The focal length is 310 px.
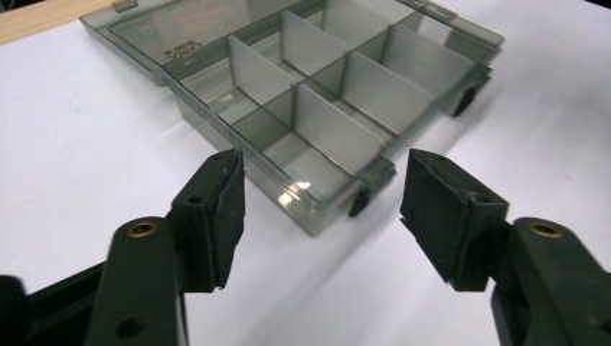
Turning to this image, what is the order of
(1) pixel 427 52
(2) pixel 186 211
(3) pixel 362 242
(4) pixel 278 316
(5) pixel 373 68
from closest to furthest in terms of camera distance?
(2) pixel 186 211
(4) pixel 278 316
(3) pixel 362 242
(5) pixel 373 68
(1) pixel 427 52

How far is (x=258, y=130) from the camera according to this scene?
180mm

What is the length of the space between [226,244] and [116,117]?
18.8 centimetres

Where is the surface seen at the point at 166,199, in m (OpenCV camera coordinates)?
(-0.079, 0.015, 0.178)

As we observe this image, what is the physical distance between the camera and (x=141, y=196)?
179mm

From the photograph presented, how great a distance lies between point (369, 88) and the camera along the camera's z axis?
0.207 meters

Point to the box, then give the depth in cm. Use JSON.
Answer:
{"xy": [317, 108], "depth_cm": 17.7}

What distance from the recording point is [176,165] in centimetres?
19.3

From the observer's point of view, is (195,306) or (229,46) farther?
(229,46)

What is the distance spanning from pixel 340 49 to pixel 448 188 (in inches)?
6.39

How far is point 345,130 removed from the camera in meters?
0.170

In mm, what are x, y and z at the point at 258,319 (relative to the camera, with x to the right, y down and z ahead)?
(-22, 68, 145)

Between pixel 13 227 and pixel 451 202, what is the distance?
21.0cm

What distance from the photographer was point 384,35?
0.220 metres

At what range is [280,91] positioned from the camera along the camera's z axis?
194 millimetres

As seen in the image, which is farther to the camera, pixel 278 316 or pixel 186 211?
pixel 278 316

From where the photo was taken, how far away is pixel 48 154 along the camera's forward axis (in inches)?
7.52

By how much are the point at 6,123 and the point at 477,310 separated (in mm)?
302
